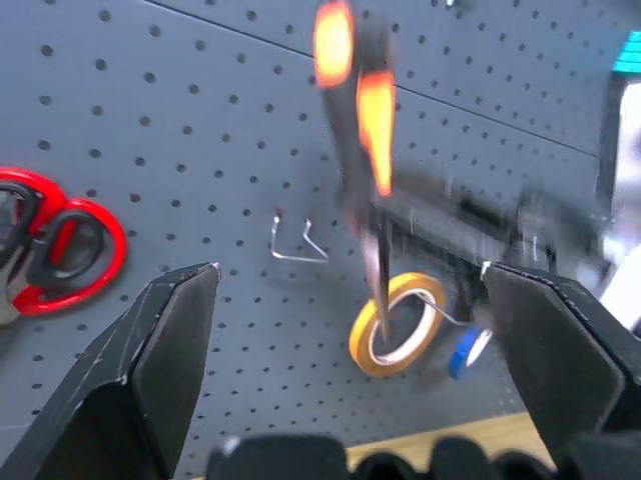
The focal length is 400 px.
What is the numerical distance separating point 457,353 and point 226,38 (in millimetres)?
386

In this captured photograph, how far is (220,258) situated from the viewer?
0.282m

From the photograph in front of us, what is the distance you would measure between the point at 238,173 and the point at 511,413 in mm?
544

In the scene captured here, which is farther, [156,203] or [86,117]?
[156,203]

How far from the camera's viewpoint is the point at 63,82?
0.203m

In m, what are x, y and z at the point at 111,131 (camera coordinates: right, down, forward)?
(-0.117, -0.062, 0.220)

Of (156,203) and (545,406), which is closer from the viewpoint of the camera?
(545,406)

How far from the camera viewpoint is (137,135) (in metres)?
0.227

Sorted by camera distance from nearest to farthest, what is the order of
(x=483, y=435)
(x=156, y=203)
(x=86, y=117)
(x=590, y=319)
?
(x=590, y=319) → (x=86, y=117) → (x=156, y=203) → (x=483, y=435)

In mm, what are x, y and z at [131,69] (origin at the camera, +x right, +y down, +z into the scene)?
(-101, -94, 212)

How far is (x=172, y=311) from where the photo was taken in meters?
0.075

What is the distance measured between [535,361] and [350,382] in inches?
13.34

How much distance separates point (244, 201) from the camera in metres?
0.270

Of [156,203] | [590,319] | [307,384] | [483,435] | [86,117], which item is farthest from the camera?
[483,435]

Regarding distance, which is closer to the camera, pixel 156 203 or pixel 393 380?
pixel 156 203

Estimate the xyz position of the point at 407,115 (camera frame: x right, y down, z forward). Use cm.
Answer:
(6.4, -9.4, 29.1)

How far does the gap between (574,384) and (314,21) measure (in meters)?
0.237

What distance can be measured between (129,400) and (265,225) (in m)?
0.225

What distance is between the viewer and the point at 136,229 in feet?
0.818

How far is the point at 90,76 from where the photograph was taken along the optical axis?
0.206 m

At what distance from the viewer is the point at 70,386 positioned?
0.060 m

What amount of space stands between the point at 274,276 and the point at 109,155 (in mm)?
141

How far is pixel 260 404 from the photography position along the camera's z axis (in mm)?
364
